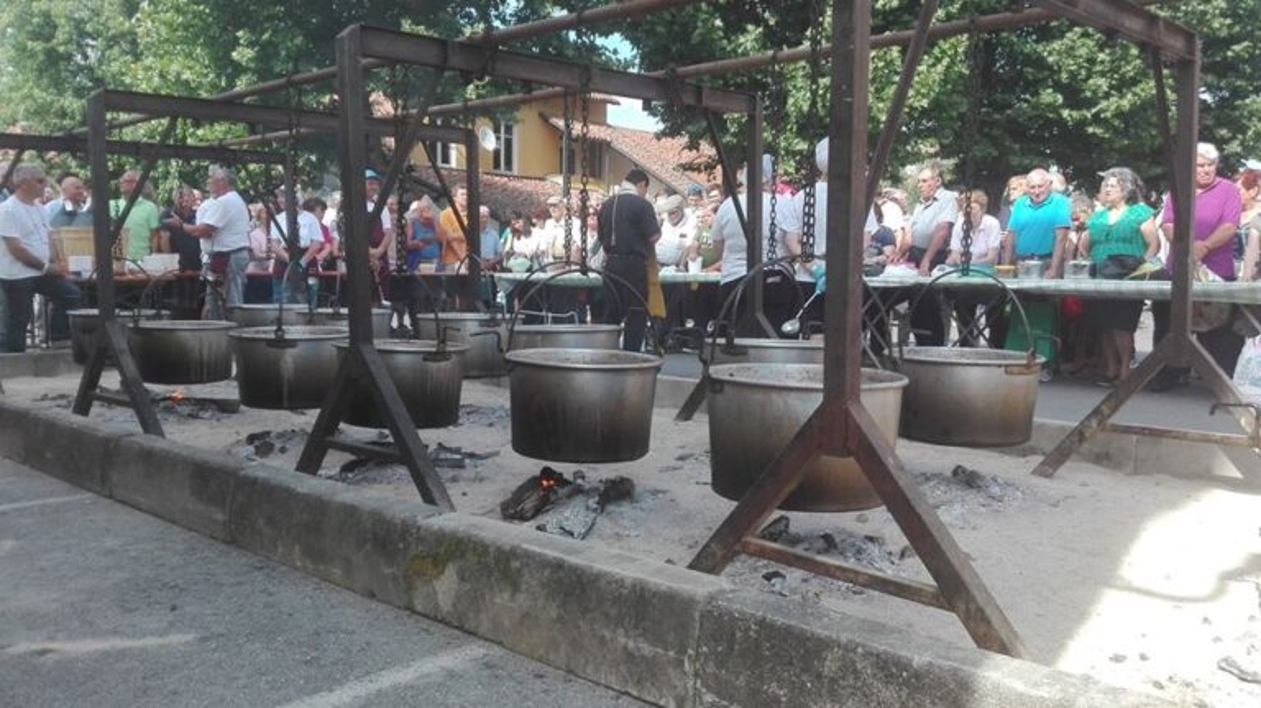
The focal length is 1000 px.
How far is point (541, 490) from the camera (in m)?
4.566
